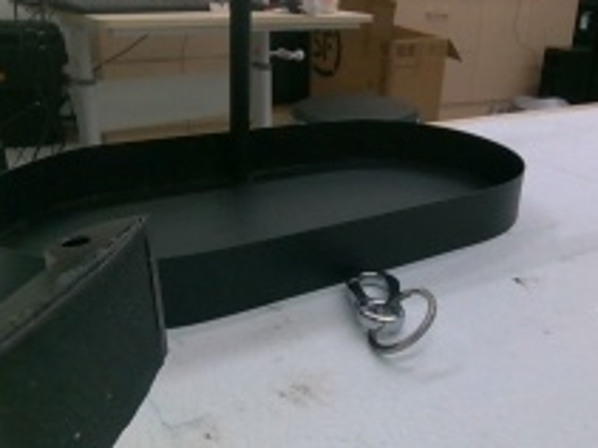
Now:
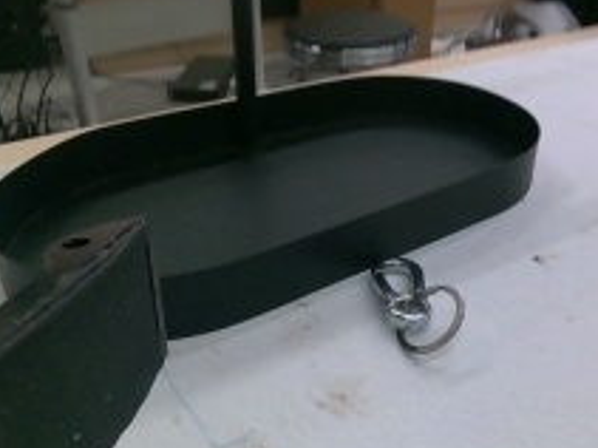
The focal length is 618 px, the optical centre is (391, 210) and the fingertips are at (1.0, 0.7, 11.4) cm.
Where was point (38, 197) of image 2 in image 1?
[23, 206]
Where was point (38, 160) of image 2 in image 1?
[27, 168]
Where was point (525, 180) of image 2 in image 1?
[511, 211]
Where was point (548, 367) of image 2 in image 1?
[522, 371]
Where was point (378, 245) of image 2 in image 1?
[357, 259]
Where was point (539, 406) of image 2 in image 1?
[510, 405]
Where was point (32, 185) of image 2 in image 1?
[18, 192]
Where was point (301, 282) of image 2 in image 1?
[276, 288]
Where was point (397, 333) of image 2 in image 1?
[368, 335]
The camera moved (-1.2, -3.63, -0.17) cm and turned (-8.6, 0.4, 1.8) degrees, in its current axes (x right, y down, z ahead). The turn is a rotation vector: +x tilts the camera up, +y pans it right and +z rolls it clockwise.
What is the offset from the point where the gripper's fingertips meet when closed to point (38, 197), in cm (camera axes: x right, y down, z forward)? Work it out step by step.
Same point in image 1: (23, 206)
Lens distortion: small
Without the rotation = (23, 206) rotated by (8.6, -0.4, -1.8) degrees = (12, 124)
Shift in y = 124 - 197 = -73 px
Pixels from centre = 124 - 210 = -86 px
Depth = (focal length · move down - pixels from centre · move ahead) / shift = (618 · (-3.63) - (-86) · (-0.17)) / (-73) = (-2243.34 - 14.62) / (-73) = -2257.96 / (-73) = 30.9 cm
Right of the camera ≈ -17.9 cm
Down from the camera ≈ -0.7 cm
Offset = (right, down, depth) - fingertips = (-17.9, -0.7, 30.9) - (1.0, 0.7, 11.4) = (-18.9, -1.4, 19.5) cm
Is that point where the fingertips would close? no
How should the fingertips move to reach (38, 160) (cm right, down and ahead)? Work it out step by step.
Same point in image 1: (27, 168)
Lens distortion: small
Without the rotation = (27, 168) rotated by (8.6, -0.4, -1.8) degrees = (11, 85)
Shift in y = 85 - 160 = -75 px
Pixels from centre = 85 - 210 = -125 px
Depth = (focal length · move down - pixels from centre · move ahead) / shift = (618 · (-3.63) - (-125) · (-0.17)) / (-75) = (-2243.34 - 21.25) / (-75) = -2264.59 / (-75) = 30.2 cm
Right of the camera ≈ -17.5 cm
Down from the camera ≈ -2.5 cm
Offset = (right, down, depth) - fingertips = (-17.5, -2.5, 30.2) - (1.0, 0.7, 11.4) = (-18.5, -3.2, 18.8) cm
Is that point where the fingertips would close? no
